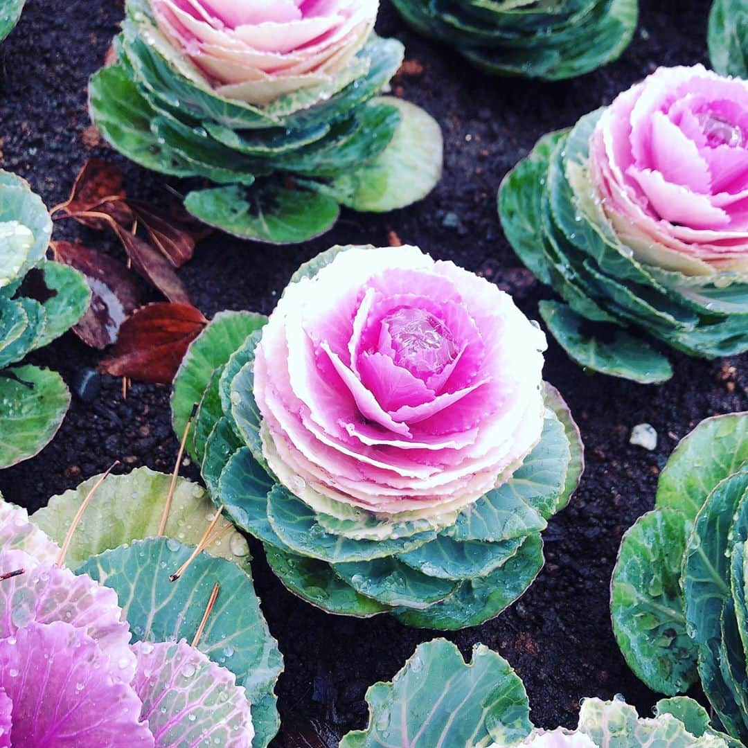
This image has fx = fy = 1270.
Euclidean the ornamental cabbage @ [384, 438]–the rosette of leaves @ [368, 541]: 6 cm.
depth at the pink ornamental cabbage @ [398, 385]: 66 cm.
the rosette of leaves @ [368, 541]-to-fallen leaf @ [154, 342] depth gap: 18 cm.
